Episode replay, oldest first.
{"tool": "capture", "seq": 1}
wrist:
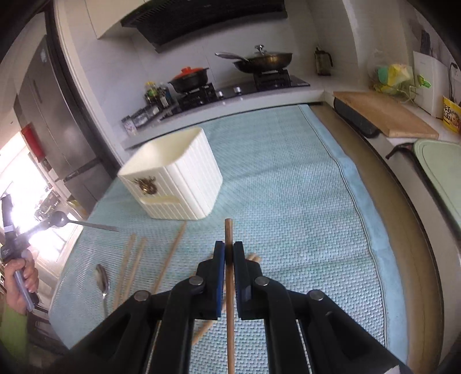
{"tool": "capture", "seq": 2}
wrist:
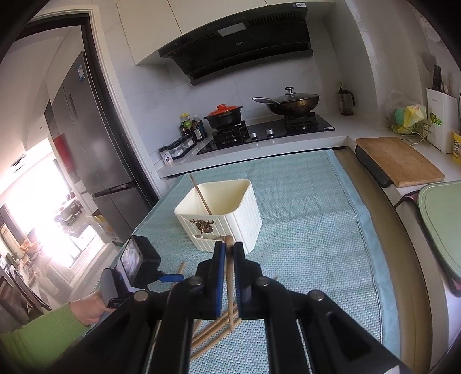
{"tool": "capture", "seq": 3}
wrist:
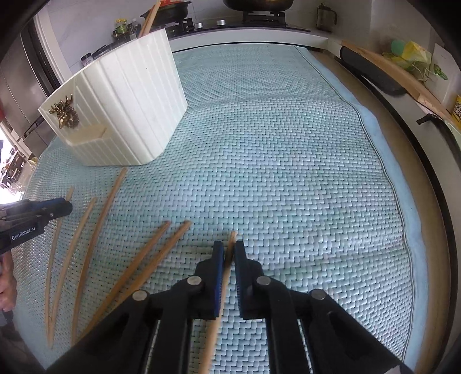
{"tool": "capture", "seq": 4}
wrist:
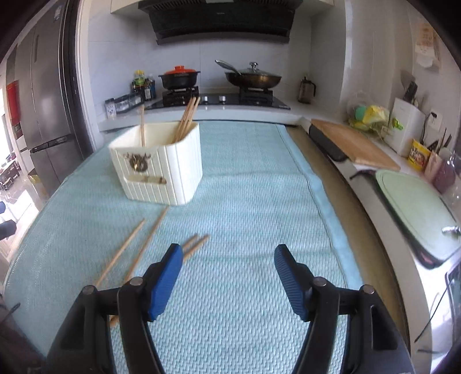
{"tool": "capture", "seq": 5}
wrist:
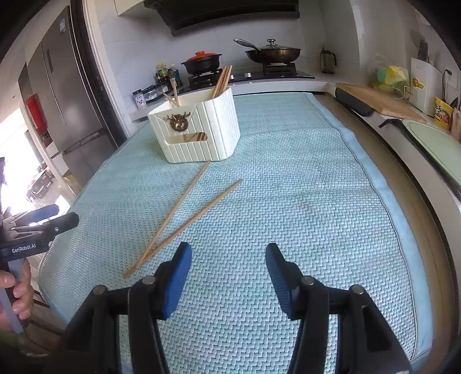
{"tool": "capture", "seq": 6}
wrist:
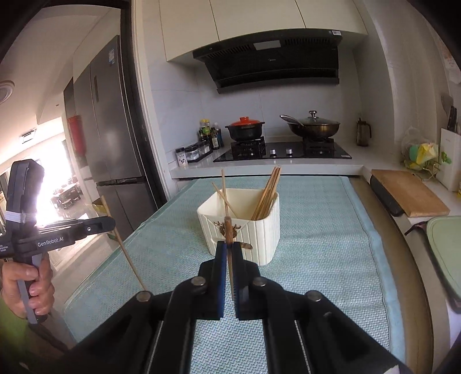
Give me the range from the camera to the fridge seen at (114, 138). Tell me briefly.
About 0.981 m.

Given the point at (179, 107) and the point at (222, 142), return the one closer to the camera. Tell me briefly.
It's the point at (179, 107).

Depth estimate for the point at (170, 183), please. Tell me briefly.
The camera is 1.017 m from the point at (170, 183).

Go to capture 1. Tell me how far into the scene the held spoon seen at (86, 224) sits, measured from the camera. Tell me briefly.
It's 0.453 m away.

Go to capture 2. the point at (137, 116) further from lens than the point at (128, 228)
No.

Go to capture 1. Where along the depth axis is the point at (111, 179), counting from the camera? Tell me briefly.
Around 0.961 m.

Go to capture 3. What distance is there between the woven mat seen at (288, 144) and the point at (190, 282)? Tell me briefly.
Somewhere around 0.161 m.

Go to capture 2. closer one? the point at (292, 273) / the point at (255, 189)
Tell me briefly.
the point at (292, 273)

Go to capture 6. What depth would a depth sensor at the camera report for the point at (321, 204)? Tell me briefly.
About 0.537 m.

